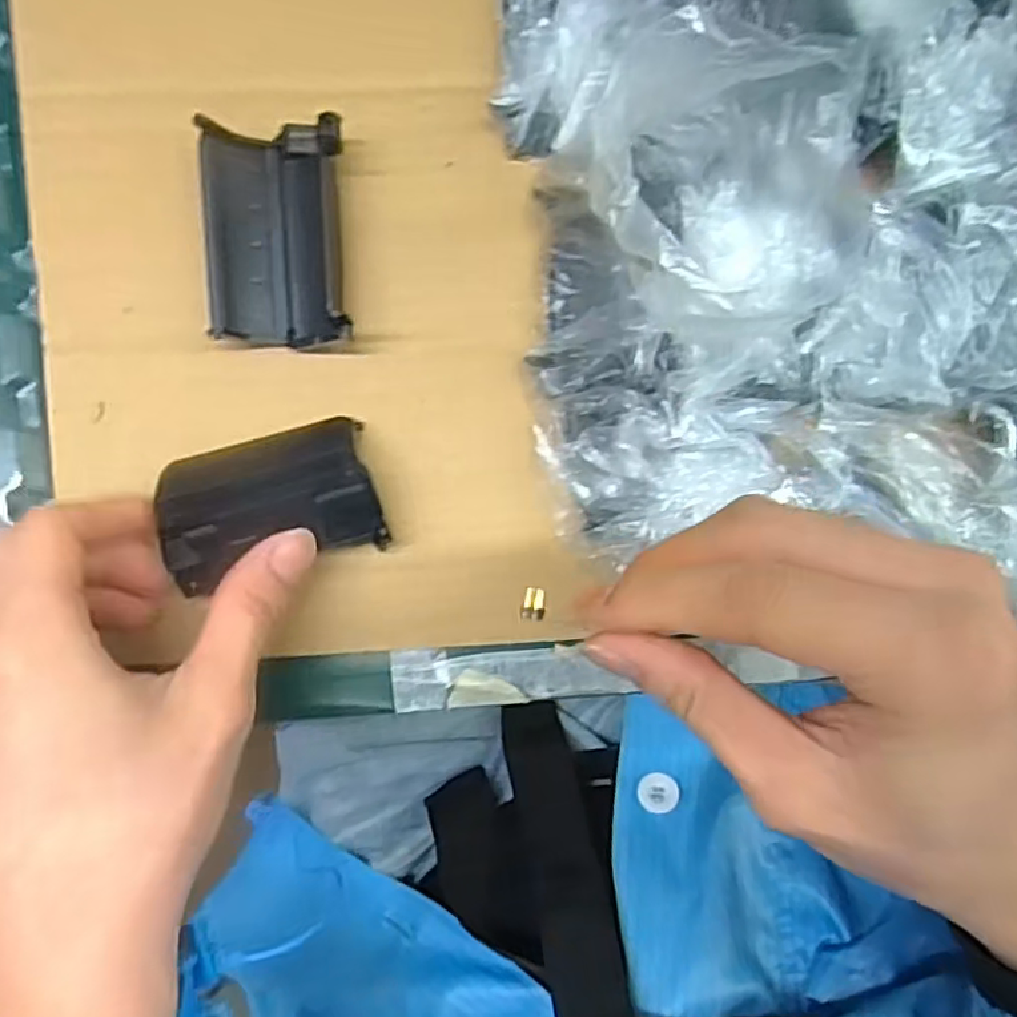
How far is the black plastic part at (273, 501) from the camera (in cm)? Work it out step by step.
Edge pixels: (157, 539), (372, 480)
Physical size ~ 7.4 cm
Size in the image = sqrt((372 - 157)**2 + (539 - 480)**2) = 223 px
Focal length ~ 800 px
Distance from the camera = focal length * physical size / size in the image = 800 * 7.4 / 223 = 26.5 cm
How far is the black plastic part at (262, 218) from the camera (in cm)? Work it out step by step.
Edge pixels: (288, 124), (299, 351)
Physical size ~ 7.7 cm
Size in the image = sqrt((299 - 288)**2 + (351 - 124)**2) = 227 px
Distance from the camera = focal length * physical size / size in the image = 800 * 7.7 / 227 = 27.1 cm
